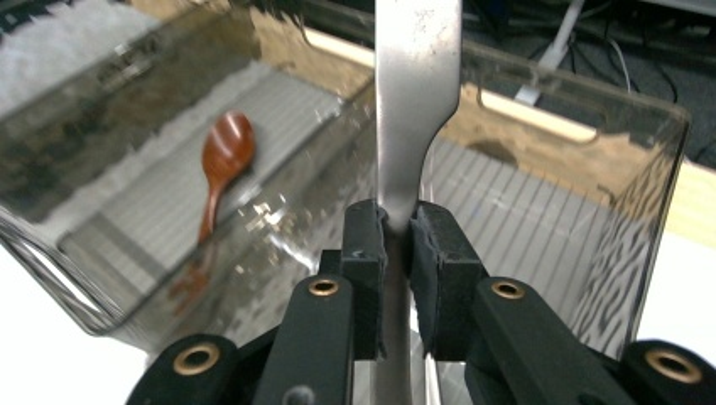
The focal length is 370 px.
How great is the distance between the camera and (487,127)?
0.280 meters

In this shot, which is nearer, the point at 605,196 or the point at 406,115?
the point at 406,115

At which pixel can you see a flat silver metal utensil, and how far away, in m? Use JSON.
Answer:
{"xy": [417, 102], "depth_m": 0.086}

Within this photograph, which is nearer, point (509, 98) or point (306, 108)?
point (509, 98)

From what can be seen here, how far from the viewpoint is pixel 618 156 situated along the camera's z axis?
0.241 m

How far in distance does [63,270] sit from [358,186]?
0.193 metres

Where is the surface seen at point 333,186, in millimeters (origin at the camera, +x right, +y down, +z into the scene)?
(-15, -10, 225)

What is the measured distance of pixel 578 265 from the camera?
0.233 meters

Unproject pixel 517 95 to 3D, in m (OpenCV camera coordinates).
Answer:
(0.113, -0.076, 0.258)

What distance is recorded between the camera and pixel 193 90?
32.7 centimetres

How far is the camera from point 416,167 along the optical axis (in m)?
0.090

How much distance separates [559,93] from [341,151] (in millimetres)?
146

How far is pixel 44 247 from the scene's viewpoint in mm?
254

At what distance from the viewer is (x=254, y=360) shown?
63 mm

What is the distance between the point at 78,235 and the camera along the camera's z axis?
0.886ft

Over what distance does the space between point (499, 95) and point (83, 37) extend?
0.411m

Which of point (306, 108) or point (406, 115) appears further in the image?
point (306, 108)

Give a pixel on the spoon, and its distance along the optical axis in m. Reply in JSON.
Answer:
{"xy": [220, 161], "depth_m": 0.281}

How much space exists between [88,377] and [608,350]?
10.68 inches
